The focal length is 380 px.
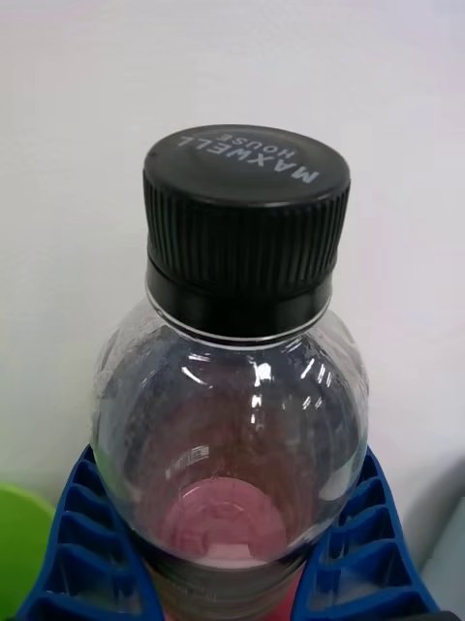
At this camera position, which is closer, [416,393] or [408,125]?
[408,125]

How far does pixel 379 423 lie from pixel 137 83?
0.976ft

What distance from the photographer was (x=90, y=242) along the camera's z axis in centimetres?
20.6

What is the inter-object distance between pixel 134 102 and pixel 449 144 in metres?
0.184

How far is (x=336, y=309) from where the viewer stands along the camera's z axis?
260 millimetres

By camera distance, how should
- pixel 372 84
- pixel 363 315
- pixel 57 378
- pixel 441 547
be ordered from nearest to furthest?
pixel 372 84
pixel 57 378
pixel 363 315
pixel 441 547

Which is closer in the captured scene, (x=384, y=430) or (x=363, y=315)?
(x=363, y=315)

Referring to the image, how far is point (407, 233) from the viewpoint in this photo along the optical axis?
24.7cm

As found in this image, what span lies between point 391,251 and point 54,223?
0.205m

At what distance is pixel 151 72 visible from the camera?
0.588 feet

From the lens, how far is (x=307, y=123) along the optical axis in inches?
8.09

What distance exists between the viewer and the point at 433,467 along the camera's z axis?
0.359 m

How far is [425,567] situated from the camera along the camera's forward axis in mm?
382

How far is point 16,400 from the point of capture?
23.6 cm

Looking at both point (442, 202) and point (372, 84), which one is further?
point (442, 202)

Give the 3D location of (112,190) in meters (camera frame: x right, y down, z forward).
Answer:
(-0.062, -0.064, 0.198)

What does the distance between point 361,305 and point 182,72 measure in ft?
0.585

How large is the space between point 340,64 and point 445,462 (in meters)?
0.350

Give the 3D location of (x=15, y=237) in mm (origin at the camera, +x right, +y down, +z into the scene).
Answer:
(-112, -39, 196)

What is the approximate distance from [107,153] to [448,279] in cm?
23.8

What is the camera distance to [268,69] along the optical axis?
190 mm

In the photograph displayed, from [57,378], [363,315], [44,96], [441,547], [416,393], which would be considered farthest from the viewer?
[441,547]

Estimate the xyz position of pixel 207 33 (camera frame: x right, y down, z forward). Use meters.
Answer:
(-0.011, -0.131, 0.178)
